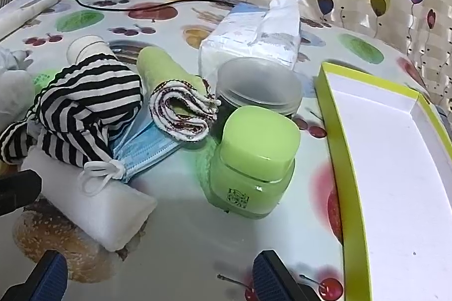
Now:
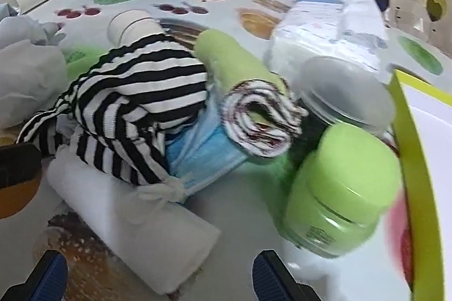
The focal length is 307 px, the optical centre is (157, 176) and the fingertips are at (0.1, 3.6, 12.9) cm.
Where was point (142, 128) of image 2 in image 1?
[88, 124]
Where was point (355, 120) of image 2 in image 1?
[266, 104]
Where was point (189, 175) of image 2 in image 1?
[128, 158]
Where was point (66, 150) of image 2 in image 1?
[35, 148]
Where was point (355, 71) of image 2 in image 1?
[269, 65]
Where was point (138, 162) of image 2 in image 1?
[86, 149]
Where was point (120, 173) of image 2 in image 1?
[75, 161]
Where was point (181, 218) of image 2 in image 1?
[124, 192]
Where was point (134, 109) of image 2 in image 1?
[82, 110]
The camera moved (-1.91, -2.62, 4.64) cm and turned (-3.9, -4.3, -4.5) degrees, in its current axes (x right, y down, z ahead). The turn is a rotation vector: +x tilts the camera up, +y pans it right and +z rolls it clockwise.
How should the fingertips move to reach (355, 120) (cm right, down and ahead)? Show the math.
Same point in image 1: (266, 104)
Lens distortion: too large to triangulate
Depth by eye ≈ 14.2 cm
Right of the camera ≈ 11.0 cm
Down from the camera ≈ -3.1 cm
Offset = (right, down, depth) - fingertips = (11.0, -3.1, 14.2) - (0.1, 3.6, 12.9) = (10.9, -6.7, 1.3) cm
Would the fingertips close on that exact spot? no
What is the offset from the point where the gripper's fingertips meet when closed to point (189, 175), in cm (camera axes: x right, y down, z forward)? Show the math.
Same point in image 1: (128, 158)
Lens distortion: small
Without the rotation = (128, 158) rotated by (3.9, 4.3, 4.5) degrees = (153, 136)
Disparity in y = 136 - 175 = -39 px
Pixels from centre = 136 - 176 = -40 px
Depth = (focal length × move down - pixels from centre × move ahead) / disparity = (307 × (-2.62) - (-40) × 4.64) / (-39) = (-804.34 - (-185.6)) / (-39) = -618.74 / (-39) = 15.9 cm
Right of the camera = (x - centre x) × depth / focal length = (189 - 157) × 15.9 / 307 = 1.7 cm
Down from the camera = (y - centre y) × depth / focal length = (175 - 176) × 15.9 / 307 = -0.1 cm
Offset = (right, down, depth) - fingertips = (1.7, -0.1, 15.9) - (0.1, 3.6, 12.9) = (1.6, -3.7, 3.0) cm
Would the fingertips close on that exact spot? no
